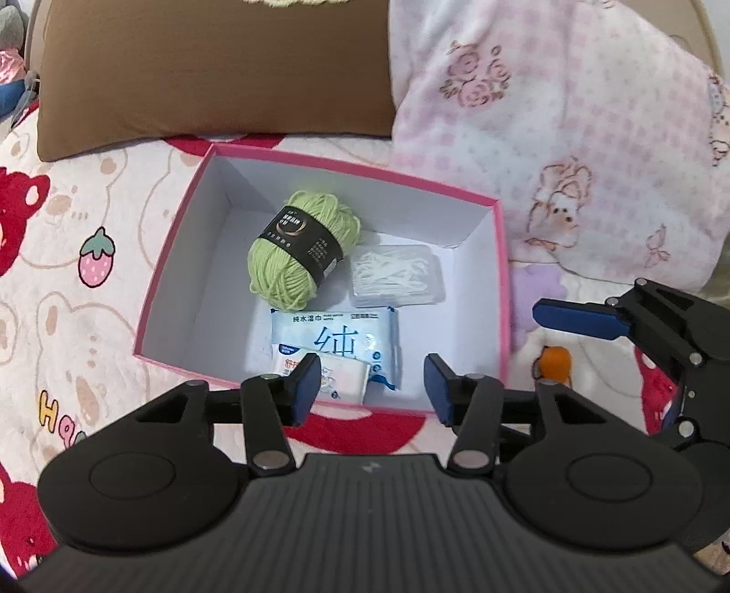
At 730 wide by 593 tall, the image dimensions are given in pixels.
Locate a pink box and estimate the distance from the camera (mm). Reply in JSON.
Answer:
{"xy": [356, 170], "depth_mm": 303}

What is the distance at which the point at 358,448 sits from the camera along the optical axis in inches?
11.84

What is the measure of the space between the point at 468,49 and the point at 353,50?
0.411 feet

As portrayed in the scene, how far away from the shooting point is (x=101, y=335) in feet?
0.944

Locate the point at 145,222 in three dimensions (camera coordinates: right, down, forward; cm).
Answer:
(-27.4, -7.3, 35.0)

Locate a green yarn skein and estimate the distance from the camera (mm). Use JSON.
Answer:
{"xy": [297, 256], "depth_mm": 294}

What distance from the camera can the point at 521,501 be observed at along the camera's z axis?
0.046 m

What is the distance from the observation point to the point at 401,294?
34.6 centimetres

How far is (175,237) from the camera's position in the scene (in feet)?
0.824

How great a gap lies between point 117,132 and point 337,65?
323 mm

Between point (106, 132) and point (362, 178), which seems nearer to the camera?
point (362, 178)

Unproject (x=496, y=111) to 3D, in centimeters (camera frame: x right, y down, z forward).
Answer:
(13.4, -17.9, 30.8)

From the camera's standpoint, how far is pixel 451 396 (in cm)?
10.1

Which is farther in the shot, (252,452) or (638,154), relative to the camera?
(638,154)

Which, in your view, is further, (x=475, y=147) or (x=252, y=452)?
(x=475, y=147)

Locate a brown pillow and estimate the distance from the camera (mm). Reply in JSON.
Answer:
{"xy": [205, 69], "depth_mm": 314}

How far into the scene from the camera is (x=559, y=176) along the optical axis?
0.336 metres

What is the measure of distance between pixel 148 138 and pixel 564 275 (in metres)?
0.625

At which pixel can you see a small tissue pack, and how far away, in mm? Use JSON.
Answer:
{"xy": [342, 377], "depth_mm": 291}

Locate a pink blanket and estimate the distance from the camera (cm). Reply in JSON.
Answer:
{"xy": [570, 137], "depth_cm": 31.8}

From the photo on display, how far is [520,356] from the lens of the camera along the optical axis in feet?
1.213

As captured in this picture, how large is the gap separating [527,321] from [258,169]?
331mm

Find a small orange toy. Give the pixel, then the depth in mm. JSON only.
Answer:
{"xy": [555, 361], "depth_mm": 348}
